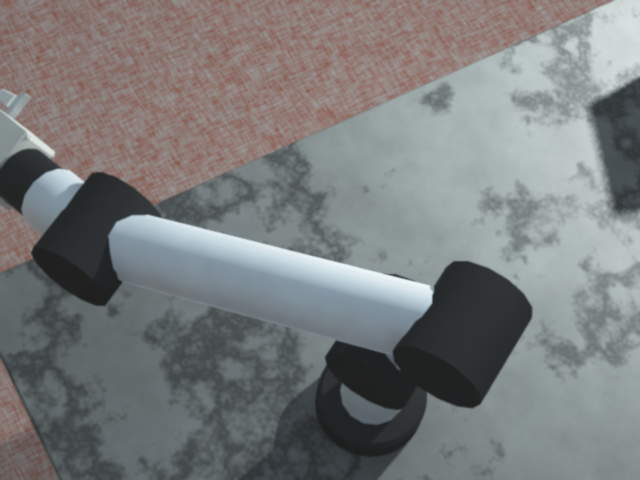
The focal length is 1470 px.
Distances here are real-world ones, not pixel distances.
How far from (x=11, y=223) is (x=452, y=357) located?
1474mm

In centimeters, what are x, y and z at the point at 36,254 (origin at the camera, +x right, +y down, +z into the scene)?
(-23.5, 1.2, 121.6)

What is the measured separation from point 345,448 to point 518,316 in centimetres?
29.6

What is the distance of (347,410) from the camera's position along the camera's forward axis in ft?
4.36

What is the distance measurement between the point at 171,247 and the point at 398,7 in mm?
1552

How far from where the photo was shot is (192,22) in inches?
102.46

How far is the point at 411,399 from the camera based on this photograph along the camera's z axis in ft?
4.39

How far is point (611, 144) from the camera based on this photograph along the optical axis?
1508 mm

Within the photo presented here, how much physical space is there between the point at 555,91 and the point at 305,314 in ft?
1.68

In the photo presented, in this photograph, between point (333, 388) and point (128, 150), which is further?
point (128, 150)

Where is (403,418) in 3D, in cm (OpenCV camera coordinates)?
(7.6, 16.2, 133.1)

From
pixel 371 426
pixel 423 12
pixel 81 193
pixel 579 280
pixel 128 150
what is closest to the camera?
pixel 81 193

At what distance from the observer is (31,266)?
55.22 inches

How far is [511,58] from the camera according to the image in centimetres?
154.2

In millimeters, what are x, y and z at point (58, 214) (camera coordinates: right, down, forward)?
(-218, -21, 1223)

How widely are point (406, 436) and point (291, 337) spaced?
151 mm

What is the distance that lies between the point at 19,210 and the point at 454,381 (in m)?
0.42

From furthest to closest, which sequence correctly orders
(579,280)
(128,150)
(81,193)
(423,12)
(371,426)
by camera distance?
(423,12), (128,150), (579,280), (371,426), (81,193)

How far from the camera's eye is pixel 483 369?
1087 millimetres

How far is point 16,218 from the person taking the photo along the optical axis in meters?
2.42

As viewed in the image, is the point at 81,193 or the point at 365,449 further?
the point at 365,449

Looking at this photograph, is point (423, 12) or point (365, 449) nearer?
point (365, 449)

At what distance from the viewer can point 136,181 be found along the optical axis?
2.46 metres
